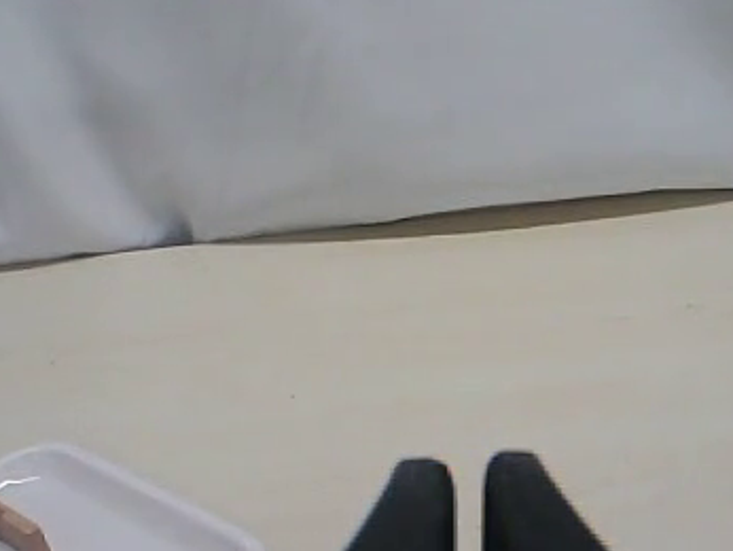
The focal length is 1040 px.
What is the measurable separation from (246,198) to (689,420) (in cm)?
35.2

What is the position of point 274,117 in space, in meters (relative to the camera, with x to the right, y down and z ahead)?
(-0.058, -0.101, 0.671)

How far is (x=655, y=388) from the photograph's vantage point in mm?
487

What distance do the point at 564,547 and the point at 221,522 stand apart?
14.96 inches

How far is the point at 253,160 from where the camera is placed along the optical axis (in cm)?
68.9

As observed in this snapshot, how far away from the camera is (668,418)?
465mm

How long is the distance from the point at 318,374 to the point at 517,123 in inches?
8.10

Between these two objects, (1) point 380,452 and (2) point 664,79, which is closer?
(1) point 380,452

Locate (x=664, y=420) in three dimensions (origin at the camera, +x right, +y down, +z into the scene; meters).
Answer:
(0.134, 0.065, 0.464)

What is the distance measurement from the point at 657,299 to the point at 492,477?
0.474 m

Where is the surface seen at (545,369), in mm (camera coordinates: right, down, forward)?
(90, 47, 519)

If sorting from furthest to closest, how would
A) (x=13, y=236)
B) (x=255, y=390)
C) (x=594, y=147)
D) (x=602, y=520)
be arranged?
(x=13, y=236) > (x=594, y=147) > (x=255, y=390) > (x=602, y=520)

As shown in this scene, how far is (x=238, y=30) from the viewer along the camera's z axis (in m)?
0.648

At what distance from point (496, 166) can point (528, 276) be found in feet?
0.272

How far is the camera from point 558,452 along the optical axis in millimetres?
459

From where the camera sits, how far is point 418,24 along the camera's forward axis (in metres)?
0.624

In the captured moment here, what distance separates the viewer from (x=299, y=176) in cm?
68.8

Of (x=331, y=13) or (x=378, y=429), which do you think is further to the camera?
(x=331, y=13)

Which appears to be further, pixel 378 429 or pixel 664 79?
pixel 664 79

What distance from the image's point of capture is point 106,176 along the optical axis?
0.719 meters

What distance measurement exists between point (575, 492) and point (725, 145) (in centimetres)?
29.2

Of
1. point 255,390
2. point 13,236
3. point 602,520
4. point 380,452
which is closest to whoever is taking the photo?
point 602,520

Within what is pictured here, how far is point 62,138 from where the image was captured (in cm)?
70.6
